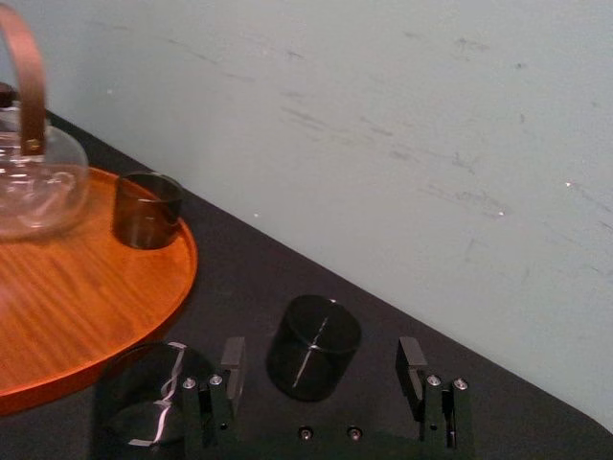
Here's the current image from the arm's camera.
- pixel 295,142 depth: 47 cm
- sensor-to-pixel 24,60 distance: 28 cm
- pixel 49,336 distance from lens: 27 cm
